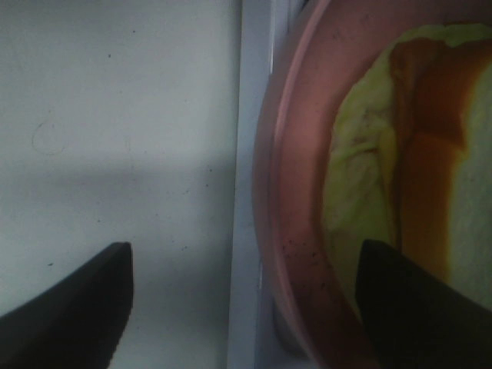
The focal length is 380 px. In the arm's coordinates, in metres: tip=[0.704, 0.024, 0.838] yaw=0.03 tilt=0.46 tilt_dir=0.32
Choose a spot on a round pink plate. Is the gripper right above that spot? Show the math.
Round pink plate: at (296, 192)
Spot straight below the gripper: (168, 193)
Offset right in the image ~ 0.032 m
Offset up in the image ~ 0.015 m
Image right, in the arm's axes = (cos(yaw), sin(yaw)) = (cos(0.03), sin(0.03)) = (1.000, 0.030)
Image up, in the arm's axes = (-sin(yaw), cos(yaw)) = (-0.030, 1.000)
Move = offset right * image right + offset up * image up = 0.032 * (1.000, 0.030) + 0.015 * (-0.030, 1.000) = (0.032, 0.016) m
New position = tip + move = (0.704, 0.024) + (0.032, 0.016) = (0.736, 0.040) m
Distance to move = sqrt(0.032**2 + 0.016**2) = 0.036 m
Lined up (within 0.02 m)? 0.036 >= 0.02, so no
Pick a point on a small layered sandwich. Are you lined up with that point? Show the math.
Small layered sandwich: at (407, 154)
Spot straight below the gripper: (168, 193)
Offset right in the image ~ 0.076 m
Offset up in the image ~ 0.029 m
Image right, in the arm's axes = (cos(yaw), sin(yaw)) = (cos(0.03), sin(0.03)) = (1.000, 0.030)
Image up, in the arm's axes = (-sin(yaw), cos(yaw)) = (-0.030, 1.000)
Move = offset right * image right + offset up * image up = 0.076 * (1.000, 0.030) + 0.029 * (-0.030, 1.000) = (0.075, 0.031) m
New position = tip + move = (0.704, 0.024) + (0.075, 0.031) = (0.779, 0.055) m
Distance to move = sqrt(0.075**2 + 0.031**2) = 0.081 m
Lined up (within 0.02 m)? 0.081 >= 0.02, so no
